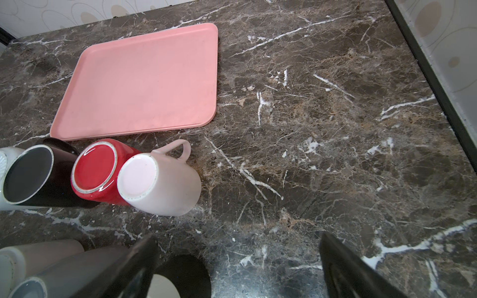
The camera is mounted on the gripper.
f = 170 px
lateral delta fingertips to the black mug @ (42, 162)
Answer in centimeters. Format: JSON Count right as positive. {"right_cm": -27.8}
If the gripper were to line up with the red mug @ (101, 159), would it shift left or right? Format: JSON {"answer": "left"}
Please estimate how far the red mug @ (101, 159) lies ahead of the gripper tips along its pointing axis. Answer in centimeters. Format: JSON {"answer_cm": 13.8}
